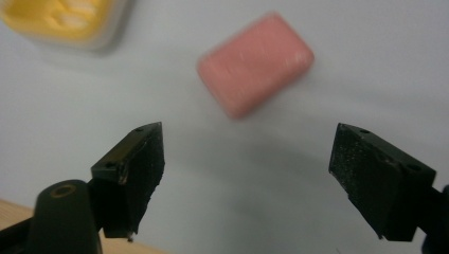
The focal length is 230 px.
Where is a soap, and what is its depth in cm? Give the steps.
Position in the image: (254, 64)
Opposite edges: (211, 95), (297, 35)
Size in the image = √((297 - 211)² + (95 - 35)²) = 105 px
Actual size ≈ 8.0 cm
Depth = focal length · actual size / size in the image = 230 · 8.0 / 105 = 17.5 cm
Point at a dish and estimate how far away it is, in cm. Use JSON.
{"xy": [65, 17], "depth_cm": 22.1}
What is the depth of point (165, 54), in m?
0.214
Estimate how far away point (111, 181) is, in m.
0.065
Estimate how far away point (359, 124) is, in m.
0.180
